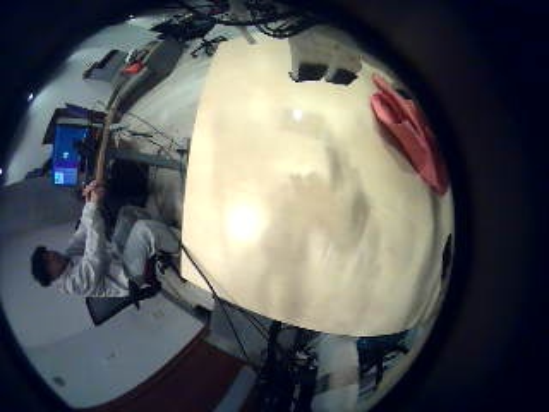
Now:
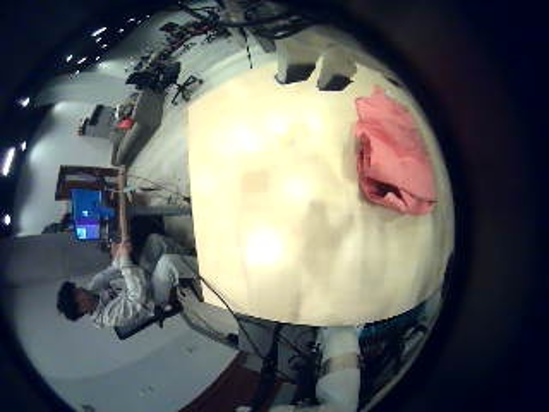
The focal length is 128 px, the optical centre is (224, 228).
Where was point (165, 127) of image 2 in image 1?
[175, 76]
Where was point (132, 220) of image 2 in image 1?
[116, 164]
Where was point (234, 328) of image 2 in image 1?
[206, 303]
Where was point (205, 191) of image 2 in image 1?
[218, 120]
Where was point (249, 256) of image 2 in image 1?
[268, 226]
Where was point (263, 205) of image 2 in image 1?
[310, 155]
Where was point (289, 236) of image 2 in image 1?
[336, 210]
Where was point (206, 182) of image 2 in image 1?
[224, 110]
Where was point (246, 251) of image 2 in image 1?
[265, 217]
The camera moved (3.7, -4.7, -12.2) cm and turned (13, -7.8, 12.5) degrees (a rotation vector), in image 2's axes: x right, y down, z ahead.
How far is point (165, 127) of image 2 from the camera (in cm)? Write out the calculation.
Match in image 1: (175, 76)
Lens distortion: too large to triangulate
Estimated depth ≈ 190.9 cm
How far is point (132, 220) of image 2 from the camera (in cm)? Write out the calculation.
Match in image 1: (116, 164)
Lens distortion: too large to triangulate
Estimated depth ≈ 160.9 cm
